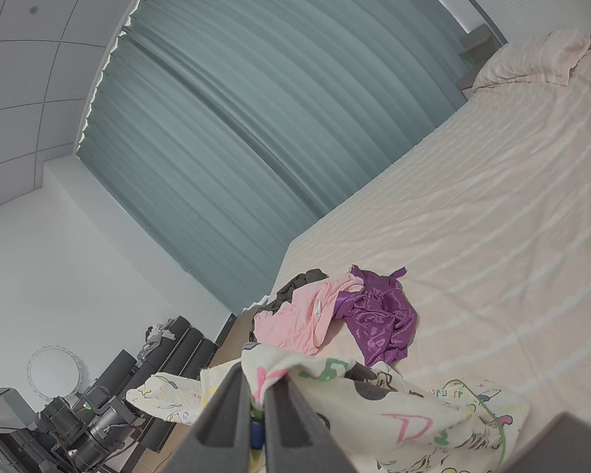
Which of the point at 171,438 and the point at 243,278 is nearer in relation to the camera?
the point at 171,438

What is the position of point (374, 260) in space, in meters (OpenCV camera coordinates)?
(0.242, 0.072, 0.675)

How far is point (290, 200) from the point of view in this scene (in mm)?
1763

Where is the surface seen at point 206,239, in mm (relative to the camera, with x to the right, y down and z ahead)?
(-868, 21, 2067)

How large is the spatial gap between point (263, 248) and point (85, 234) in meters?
1.961

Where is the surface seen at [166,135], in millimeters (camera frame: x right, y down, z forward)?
(-1094, -910, 1634)

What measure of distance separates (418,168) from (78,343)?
9.145ft

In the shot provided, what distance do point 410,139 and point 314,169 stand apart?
71.4 centimetres

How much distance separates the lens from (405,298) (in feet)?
1.504

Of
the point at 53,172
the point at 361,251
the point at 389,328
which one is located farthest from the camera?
the point at 53,172

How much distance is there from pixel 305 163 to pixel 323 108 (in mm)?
409

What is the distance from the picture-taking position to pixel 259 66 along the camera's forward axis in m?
1.335

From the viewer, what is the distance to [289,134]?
1532mm

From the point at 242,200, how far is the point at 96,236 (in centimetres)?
159.6

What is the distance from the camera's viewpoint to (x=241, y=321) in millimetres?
2270

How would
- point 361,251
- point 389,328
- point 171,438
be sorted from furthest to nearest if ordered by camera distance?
point 171,438 → point 361,251 → point 389,328

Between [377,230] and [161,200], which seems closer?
[377,230]

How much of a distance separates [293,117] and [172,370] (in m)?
2.286

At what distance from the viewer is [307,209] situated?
1.768 m

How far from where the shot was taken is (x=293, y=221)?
1.834 m

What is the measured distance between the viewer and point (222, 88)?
1.421 metres

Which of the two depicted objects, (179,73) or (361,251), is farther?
(179,73)

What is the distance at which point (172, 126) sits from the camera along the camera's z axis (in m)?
1.593
